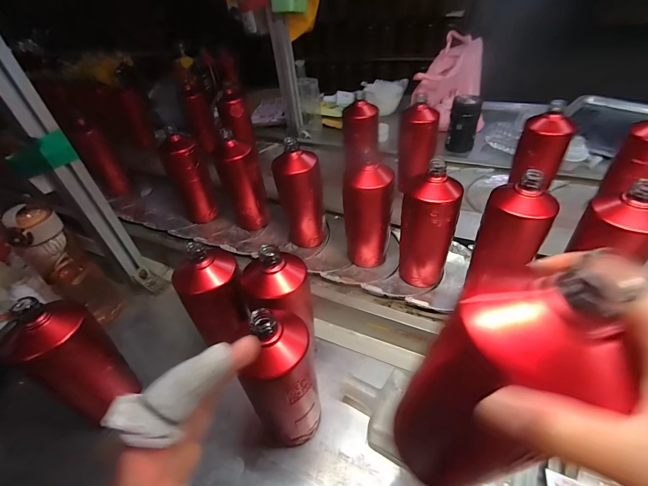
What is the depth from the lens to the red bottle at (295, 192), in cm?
61.2
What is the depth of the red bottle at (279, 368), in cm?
36.1
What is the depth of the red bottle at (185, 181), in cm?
70.4
